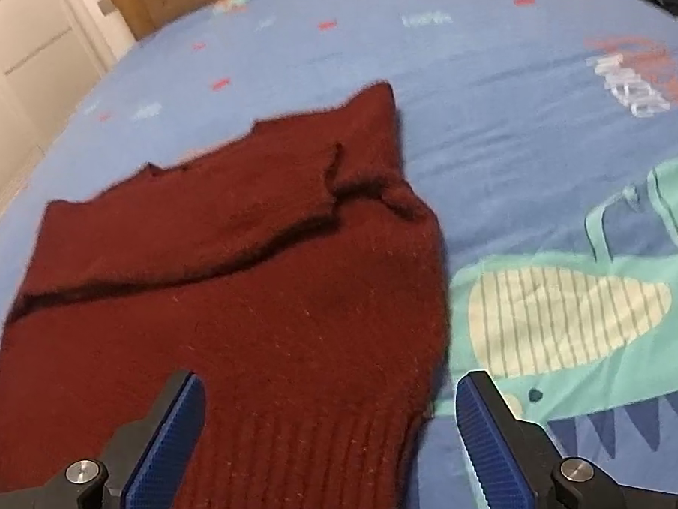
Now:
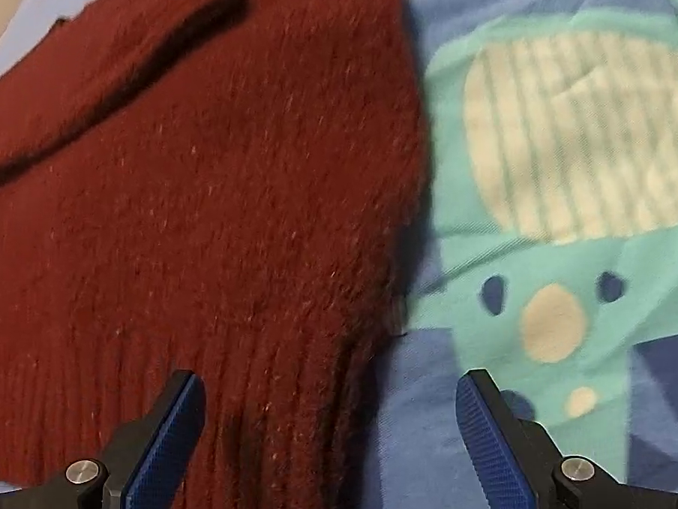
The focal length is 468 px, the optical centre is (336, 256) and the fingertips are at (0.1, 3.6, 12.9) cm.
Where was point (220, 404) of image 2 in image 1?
[333, 451]
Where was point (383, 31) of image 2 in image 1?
[430, 261]
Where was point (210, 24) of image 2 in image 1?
[314, 228]
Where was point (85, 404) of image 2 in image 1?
[221, 457]
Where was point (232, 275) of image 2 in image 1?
[342, 386]
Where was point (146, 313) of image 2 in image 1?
[277, 404]
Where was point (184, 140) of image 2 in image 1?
[300, 304]
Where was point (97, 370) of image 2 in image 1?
[234, 436]
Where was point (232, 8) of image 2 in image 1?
[330, 221]
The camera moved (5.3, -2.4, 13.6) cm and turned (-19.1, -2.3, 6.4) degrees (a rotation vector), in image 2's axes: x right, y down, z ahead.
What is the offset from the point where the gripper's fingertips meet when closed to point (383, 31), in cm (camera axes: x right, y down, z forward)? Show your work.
In image 1: (430, 261)
Lens distortion: large, but it has little effect on this depth
Without the rotation = (430, 261) rotated by (19.1, 2.3, -6.4) degrees = (447, 86)
Parallax in x = 447 − 383 = 64 px
Pixels from centre = 447 − 336 = 111 px
Depth = (focal length × move right − pixels from centre × move ahead) / parallax = (468 × 5.3 − 111 × 13.6) / 64 = (2480.4 − 1509.6) / 64 = 970.8 / 64 = 15.2 cm
Right of the camera ≈ 1.7 cm
Down from the camera ≈ -8.0 cm
From the fingertips = (right, down, depth) − fingertips = (1.7, -8.0, 15.2) − (0.1, 3.6, 12.9) = (1.6, -11.6, 2.3) cm
Between the fingers? no
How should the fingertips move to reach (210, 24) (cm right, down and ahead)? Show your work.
In image 1: (314, 228)
Lens distortion: too large to triangulate
Depth ≈ 22.2 cm
Right of the camera ≈ -6.8 cm
Down from the camera ≈ -12.4 cm
From the fingertips = (right, down, depth) − fingertips = (-6.8, -12.4, 22.2) − (0.1, 3.6, 12.9) = (-6.9, -16.0, 9.3) cm
Between the fingers? no
